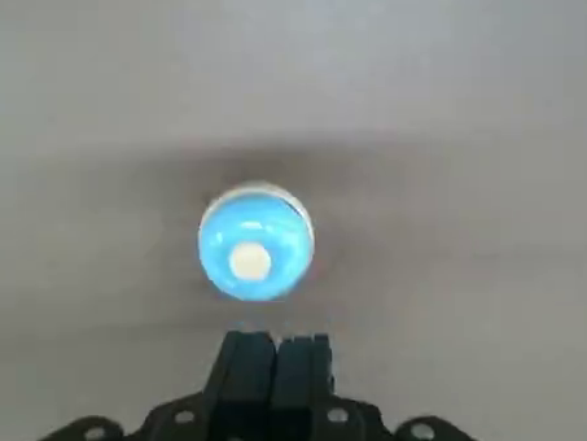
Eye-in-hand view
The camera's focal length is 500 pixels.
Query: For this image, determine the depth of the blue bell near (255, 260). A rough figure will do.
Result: I'd estimate 25 centimeters.
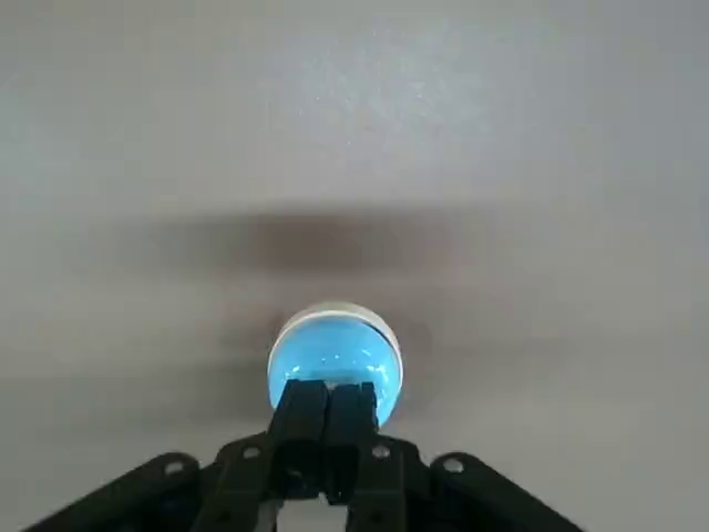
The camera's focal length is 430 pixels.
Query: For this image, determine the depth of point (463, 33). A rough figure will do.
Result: I'd estimate 18 centimeters.
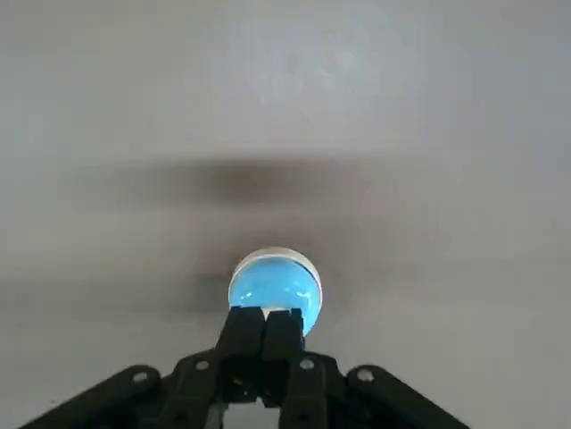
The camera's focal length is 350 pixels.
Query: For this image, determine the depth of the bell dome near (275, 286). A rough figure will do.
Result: I'd estimate 21 centimeters.
